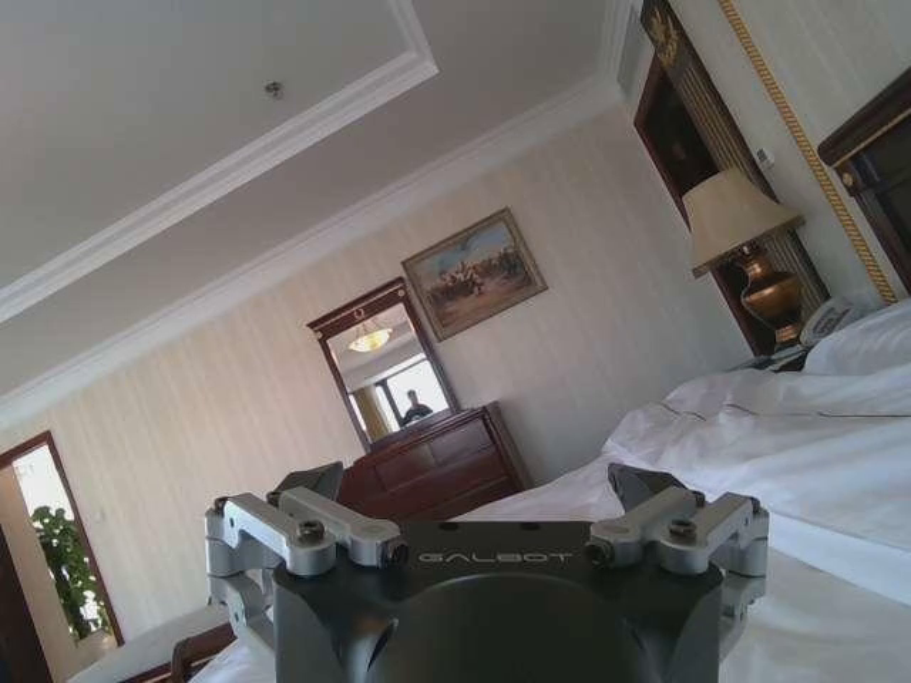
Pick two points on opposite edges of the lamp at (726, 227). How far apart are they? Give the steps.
True size ≈ 56.1 cm
Opposite edges: (687, 193), (799, 290)
Size in pixels = √((799 - 687)² + (290 - 193)²) = 148 px
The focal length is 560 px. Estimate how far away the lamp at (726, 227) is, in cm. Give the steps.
Depth = focal length · true size / size in pixels = 560 · 56.1 / 148 = 212.3 cm
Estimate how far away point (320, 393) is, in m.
3.861
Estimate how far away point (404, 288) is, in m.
3.736
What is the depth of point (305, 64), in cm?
250.7
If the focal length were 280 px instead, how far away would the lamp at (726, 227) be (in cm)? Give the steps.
Depth = focal length · true size / size in pixels = 280 · 56.1 / 148 = 106.1 cm
